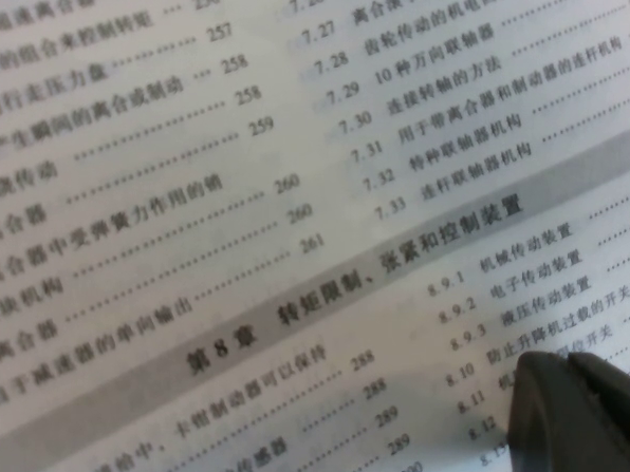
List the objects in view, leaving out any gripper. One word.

Page

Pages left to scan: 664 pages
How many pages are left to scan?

There are 664 pages left to scan.

Where along the depth axis is pixel (440, 418), counting from the camera?

14.0 cm

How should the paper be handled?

Gently, without creasing or tearing it.

Please report the distance between the lens and the printed page at (235, 194).

12.7 cm

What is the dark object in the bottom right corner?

It looks like the dark tip of a gripper.

What is the distance between the camera and pixel (323, 104)?

13.3 cm

